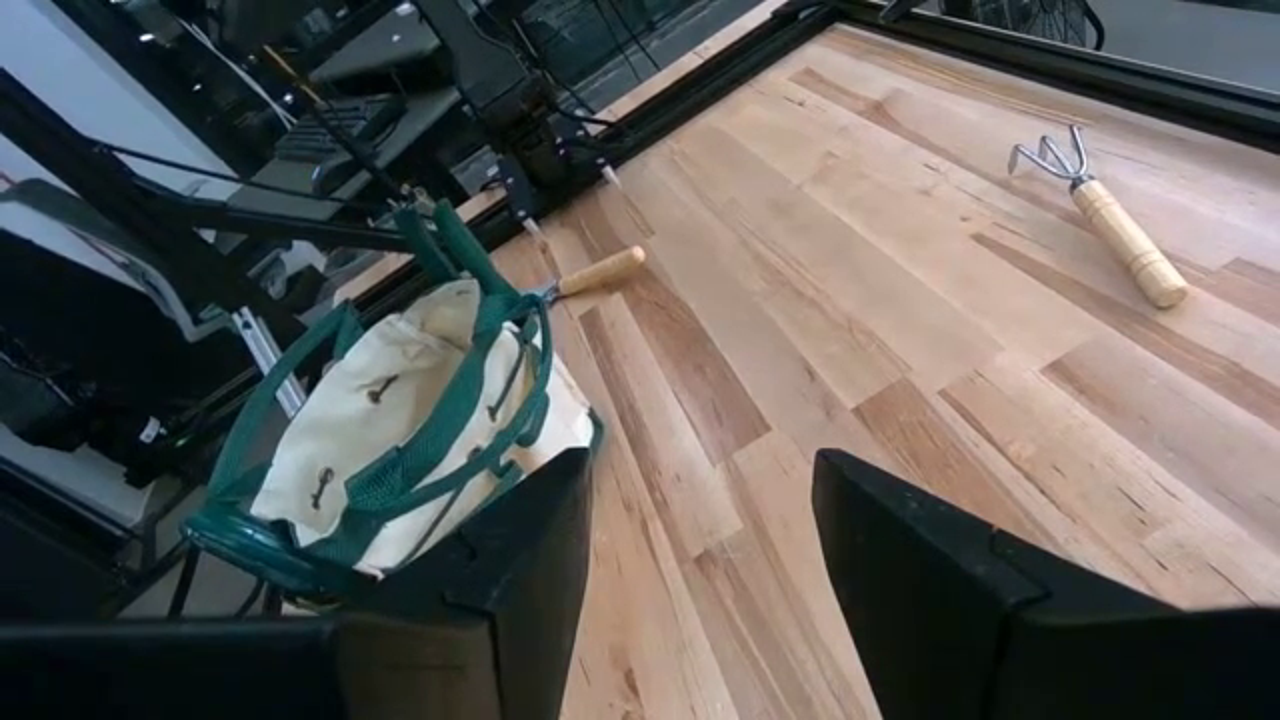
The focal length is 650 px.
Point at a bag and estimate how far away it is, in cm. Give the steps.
Position in the image: (447, 407)
Edge pixels: (285, 587), (524, 295)
Apparent size = sqrt((524 - 285)**2 + (587 - 295)**2) = 377 px
Actual size ~ 19.2 cm
Distance from the camera = focal length * actual size / apparent size = 650 * 19.2 / 377 = 33.1 cm
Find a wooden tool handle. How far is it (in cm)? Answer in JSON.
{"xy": [1163, 283], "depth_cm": 32.7}
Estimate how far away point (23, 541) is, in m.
2.404
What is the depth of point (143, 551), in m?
2.911
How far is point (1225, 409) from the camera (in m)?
0.288
